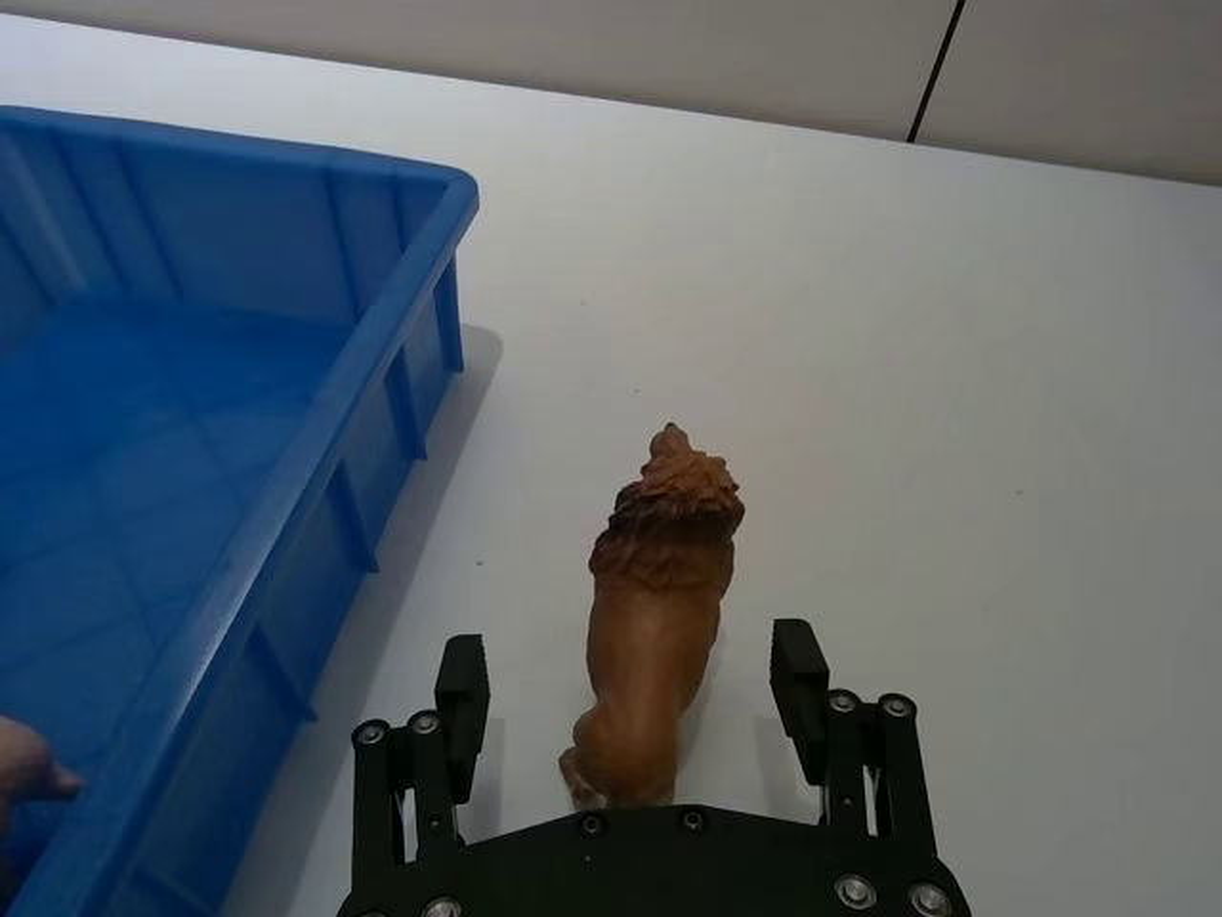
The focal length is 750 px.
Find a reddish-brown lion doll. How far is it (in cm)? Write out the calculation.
Location: (659, 575)
Endpoints: (592, 607), (714, 638)
Size in pixels = sqrt((714 - 592)^2 + (638 - 607)^2) = 126 px
Physical size ≈ 2.8 cm
Depth = focal length * physical size / size in pixels = 750 * 2.8 / 126 = 16.7 cm
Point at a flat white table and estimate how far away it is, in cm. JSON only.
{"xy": [993, 344], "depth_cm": 32.1}
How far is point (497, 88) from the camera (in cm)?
45.2
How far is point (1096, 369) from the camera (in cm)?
31.3
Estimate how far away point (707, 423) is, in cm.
27.9
